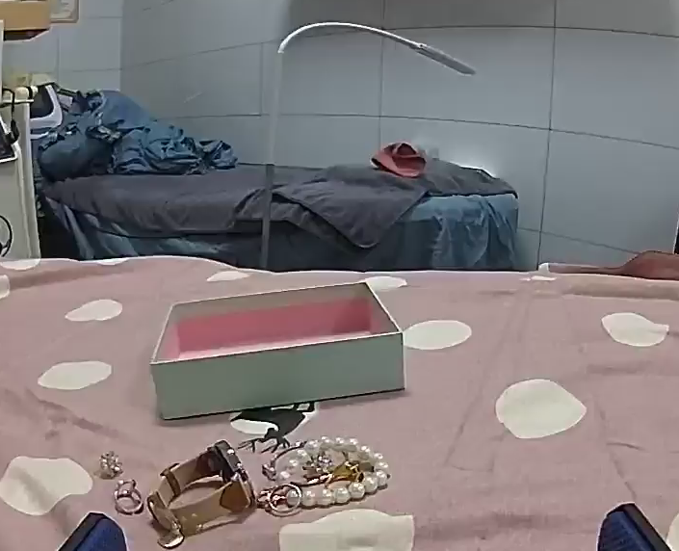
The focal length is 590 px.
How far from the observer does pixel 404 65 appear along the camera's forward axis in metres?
1.826

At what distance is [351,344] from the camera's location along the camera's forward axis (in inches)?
17.76

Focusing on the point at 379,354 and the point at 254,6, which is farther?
the point at 254,6

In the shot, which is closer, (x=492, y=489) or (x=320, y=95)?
(x=492, y=489)

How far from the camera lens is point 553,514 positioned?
281 mm

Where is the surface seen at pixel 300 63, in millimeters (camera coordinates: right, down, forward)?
(-147, -796, 2111)

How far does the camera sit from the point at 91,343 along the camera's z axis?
575mm

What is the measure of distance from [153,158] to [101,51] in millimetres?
1292

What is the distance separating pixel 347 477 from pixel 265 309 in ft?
0.870

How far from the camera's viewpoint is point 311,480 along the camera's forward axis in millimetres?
349

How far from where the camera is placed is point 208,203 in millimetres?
1428

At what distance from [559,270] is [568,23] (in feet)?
3.392

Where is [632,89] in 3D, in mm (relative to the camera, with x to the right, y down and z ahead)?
(758, -511, 1370)

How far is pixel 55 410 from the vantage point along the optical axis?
0.433 m

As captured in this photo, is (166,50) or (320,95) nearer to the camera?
(320,95)

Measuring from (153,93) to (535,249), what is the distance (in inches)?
80.83

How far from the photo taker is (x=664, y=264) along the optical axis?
68.6 cm
